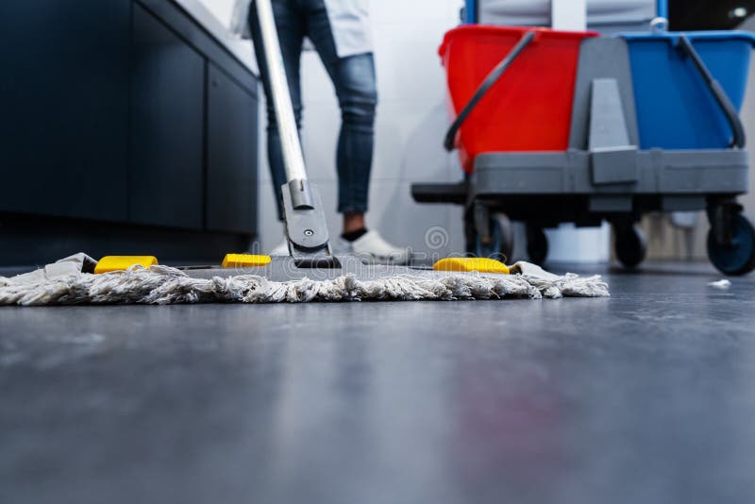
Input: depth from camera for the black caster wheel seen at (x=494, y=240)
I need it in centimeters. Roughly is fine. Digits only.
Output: 145
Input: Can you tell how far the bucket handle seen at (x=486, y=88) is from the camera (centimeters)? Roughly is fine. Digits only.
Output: 129
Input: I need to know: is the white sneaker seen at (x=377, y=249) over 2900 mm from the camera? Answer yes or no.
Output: No
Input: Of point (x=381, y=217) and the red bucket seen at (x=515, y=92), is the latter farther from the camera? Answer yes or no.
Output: No
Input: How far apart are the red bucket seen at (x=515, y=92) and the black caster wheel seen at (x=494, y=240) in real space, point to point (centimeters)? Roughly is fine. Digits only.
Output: 31
